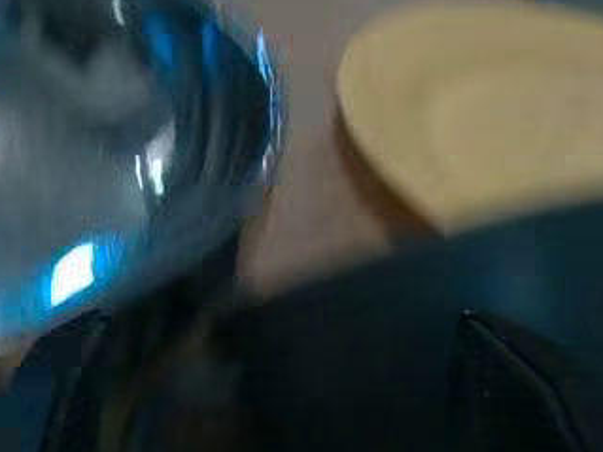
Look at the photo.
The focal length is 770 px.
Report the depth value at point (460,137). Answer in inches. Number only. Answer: 10.8
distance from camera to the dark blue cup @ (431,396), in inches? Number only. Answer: 4.6
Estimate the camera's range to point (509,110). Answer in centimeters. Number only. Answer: 29.3
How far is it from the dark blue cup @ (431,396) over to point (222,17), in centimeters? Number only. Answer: 11.7
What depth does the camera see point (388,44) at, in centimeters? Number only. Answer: 30.2
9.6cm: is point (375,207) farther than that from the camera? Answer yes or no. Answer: Yes
